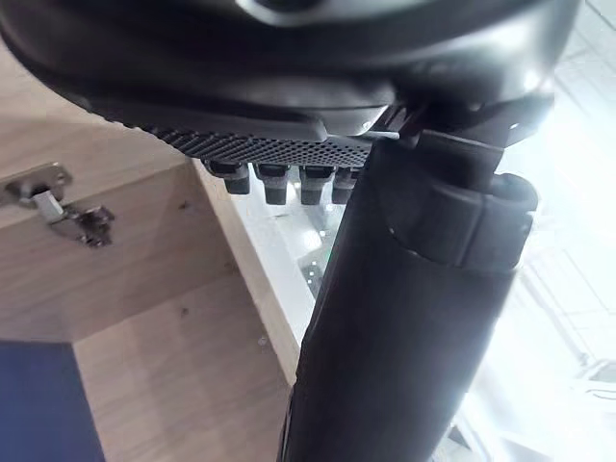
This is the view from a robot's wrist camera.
Of the spot at (x=21, y=238) and the spot at (x=64, y=337), which has the smaller depth?
the spot at (x=21, y=238)
Of the spot at (x=293, y=408) and the spot at (x=362, y=260), which has the smaller depth?
the spot at (x=362, y=260)
Of the spot at (x=78, y=339) and the spot at (x=364, y=127), which has the smaller depth?
the spot at (x=364, y=127)
What's the z-distance of the spot at (x=191, y=343) from the camera, in millimeters?
462 mm
Give the 3D distance separating the spot at (x=78, y=339) and the spot at (x=364, y=127). In millimeters, please.
547 mm
I'd like to know the distance between the spot at (x=362, y=260) and the spot at (x=64, y=337). In millimeters, please.
521 mm
